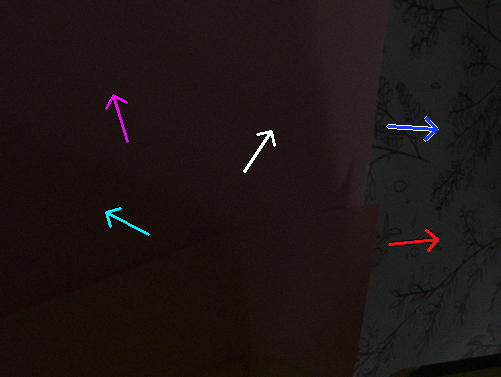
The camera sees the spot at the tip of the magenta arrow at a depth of 6 centimetres.
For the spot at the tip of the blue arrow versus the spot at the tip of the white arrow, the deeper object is the spot at the tip of the blue arrow.
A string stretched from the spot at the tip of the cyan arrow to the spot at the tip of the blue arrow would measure 10 centimetres.
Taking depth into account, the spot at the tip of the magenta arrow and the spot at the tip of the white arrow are 3 centimetres apart.
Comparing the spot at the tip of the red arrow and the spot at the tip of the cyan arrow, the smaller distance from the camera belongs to the spot at the tip of the cyan arrow.
